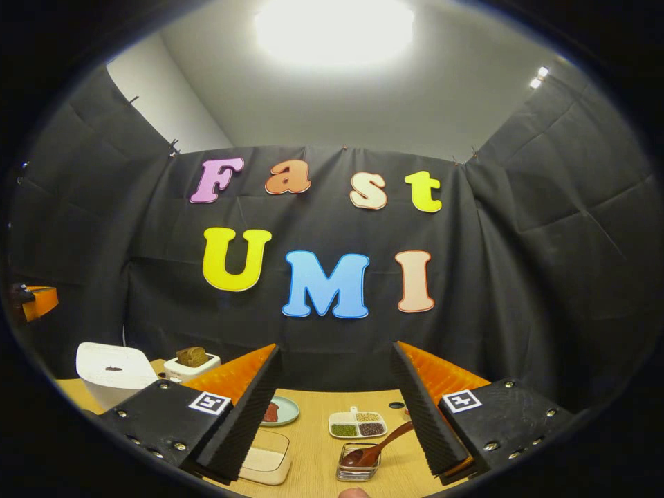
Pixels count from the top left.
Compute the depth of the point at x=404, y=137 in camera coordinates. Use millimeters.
~2527 millimeters.
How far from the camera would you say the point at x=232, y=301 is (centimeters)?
~89.4 centimeters.
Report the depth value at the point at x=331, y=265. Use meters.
~0.976 meters.
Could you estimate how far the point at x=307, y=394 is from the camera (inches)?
~25.4 inches.
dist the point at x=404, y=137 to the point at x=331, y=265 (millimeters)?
~2557 millimeters.
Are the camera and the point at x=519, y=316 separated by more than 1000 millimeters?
No.
